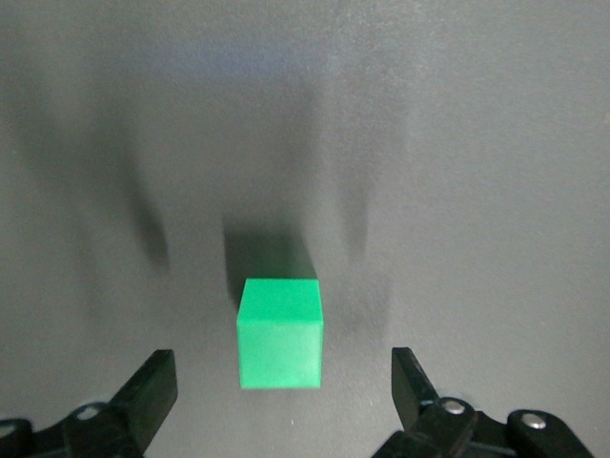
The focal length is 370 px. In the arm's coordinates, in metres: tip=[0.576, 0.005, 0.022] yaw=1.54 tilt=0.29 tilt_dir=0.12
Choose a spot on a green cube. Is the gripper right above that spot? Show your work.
Green cube: pixel (280, 319)
Where the gripper would land: (284, 372)
Gap right in the image ≈ -0.001 m
Gap up in the image ≈ 0.030 m
Image right, in the arm's axes = (cos(yaw), sin(yaw)) = (cos(1.54), sin(1.54)) = (0.031, 1.000)
Image up, in the arm's axes = (-sin(yaw), cos(yaw)) = (-1.000, 0.031)
Move = gap right · image right + gap up · image up = -0.001 · (0.031, 1.000) + 0.030 · (-1.000, 0.031) = (-0.030, 0.000) m
Target = tip + move = (0.576, 0.005) + (-0.030, 0.000) = (0.546, 0.005) m
Distance to move = √((-0.030)² + 0.000²) = 0.030 m
Lined up (within 0.02 m)? 0.030 ≥ 0.02, so no
